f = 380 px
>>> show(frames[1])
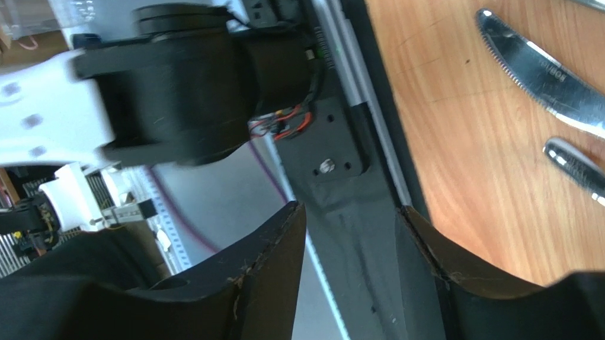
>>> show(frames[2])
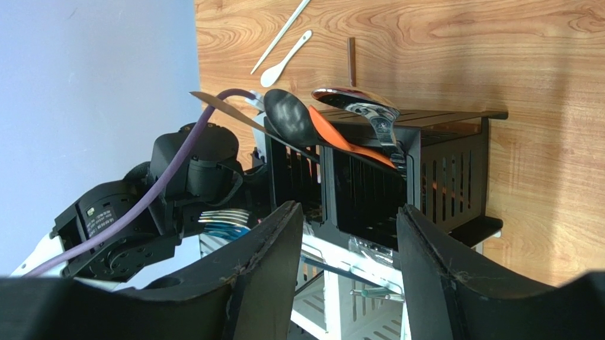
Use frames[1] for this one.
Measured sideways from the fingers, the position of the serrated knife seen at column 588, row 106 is 123 mm to the right.
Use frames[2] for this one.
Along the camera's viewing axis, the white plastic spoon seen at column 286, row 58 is 548 mm out.
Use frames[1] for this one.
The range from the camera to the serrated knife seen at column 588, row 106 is 194 mm.
